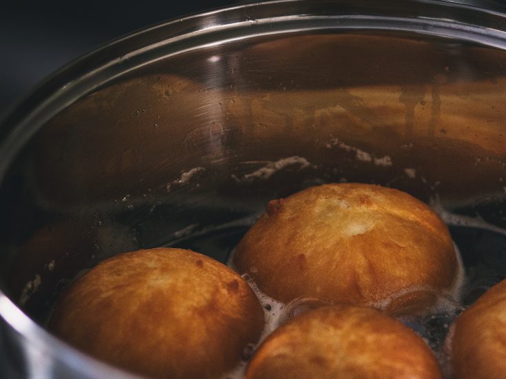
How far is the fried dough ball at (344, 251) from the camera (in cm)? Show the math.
Edge pixels: (232, 260), (458, 260)
Real span ≈ 8.7 cm
Span in pixels = 458 - 232 = 226 px
Focal length ≈ 1390 px
Depth = focal length × real span / span in pixels = 1390 × 8.7 / 226 = 53.5 cm
